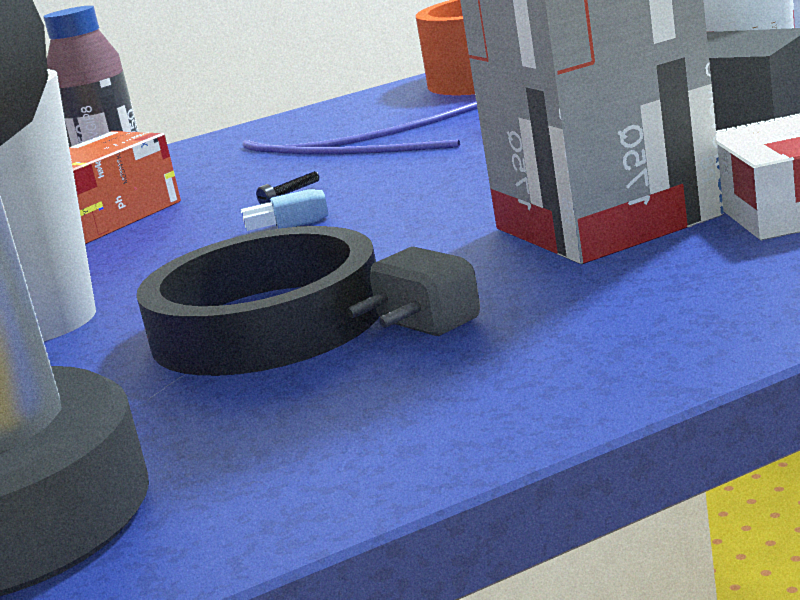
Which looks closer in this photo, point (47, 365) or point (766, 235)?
point (47, 365)

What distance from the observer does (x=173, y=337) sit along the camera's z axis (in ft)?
1.63

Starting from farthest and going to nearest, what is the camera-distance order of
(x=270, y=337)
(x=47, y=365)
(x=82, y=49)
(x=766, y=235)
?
(x=82, y=49), (x=766, y=235), (x=270, y=337), (x=47, y=365)

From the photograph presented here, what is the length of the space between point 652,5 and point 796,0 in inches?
13.12

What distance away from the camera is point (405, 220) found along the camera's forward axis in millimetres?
629

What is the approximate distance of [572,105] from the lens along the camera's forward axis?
1.683 ft

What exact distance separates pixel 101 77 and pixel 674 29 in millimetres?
387

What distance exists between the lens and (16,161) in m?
0.53

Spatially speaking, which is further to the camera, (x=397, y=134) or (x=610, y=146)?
(x=397, y=134)

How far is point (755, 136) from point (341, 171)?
0.835 feet

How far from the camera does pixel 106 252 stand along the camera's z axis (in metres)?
0.67

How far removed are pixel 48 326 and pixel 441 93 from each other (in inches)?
14.88

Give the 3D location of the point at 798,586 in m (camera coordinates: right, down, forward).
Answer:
(0.525, 0.377, 1.770)

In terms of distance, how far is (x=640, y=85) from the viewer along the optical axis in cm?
52.4

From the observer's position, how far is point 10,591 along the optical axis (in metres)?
0.37

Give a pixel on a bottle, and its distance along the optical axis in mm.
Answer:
(87, 76), 784 mm

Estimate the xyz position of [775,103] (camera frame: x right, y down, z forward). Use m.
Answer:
(0.169, -0.088, 0.604)

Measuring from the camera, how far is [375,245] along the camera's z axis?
23.73 inches
